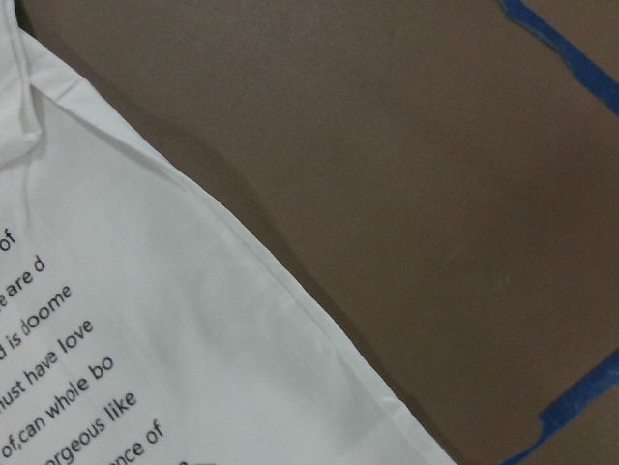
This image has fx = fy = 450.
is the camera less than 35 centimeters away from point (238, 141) Yes
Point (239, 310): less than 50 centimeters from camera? Yes
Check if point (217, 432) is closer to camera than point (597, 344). No
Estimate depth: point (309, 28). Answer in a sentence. The range from the camera to point (309, 28) is 22.3 centimeters.
